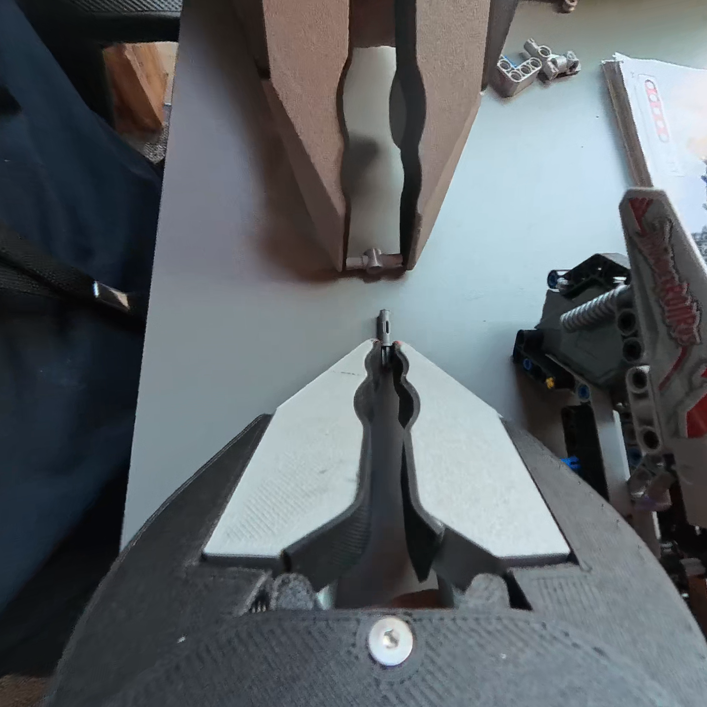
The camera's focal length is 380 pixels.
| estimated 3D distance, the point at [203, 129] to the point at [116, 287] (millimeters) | 79 |
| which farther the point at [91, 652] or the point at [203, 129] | point at [203, 129] |
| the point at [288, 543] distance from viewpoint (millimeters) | 64 |
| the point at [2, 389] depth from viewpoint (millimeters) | 142 |
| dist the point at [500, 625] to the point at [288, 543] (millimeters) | 36 |
